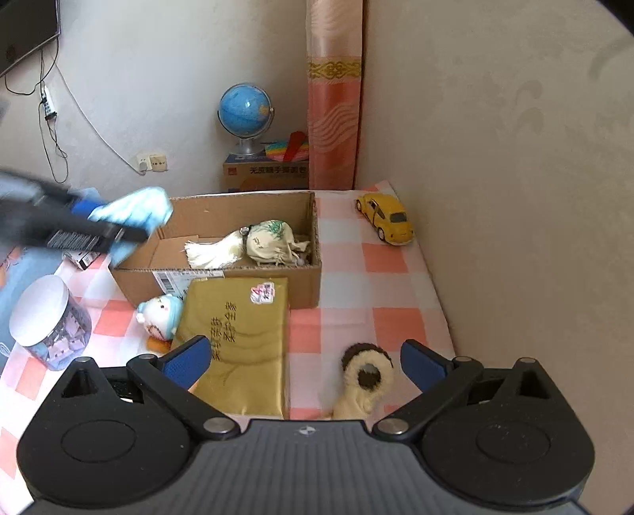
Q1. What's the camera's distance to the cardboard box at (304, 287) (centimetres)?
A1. Approx. 29.0 centimetres.

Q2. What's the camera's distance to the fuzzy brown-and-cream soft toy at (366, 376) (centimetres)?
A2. Approx. 23.9 centimetres.

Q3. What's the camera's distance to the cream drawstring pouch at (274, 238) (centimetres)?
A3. Approx. 35.3 centimetres.

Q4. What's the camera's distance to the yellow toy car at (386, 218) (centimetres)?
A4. Approx. 39.2 centimetres.

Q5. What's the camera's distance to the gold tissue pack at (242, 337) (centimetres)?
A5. Approx. 22.4 centimetres.

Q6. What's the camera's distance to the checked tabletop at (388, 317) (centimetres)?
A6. Approx. 31.0 centimetres.

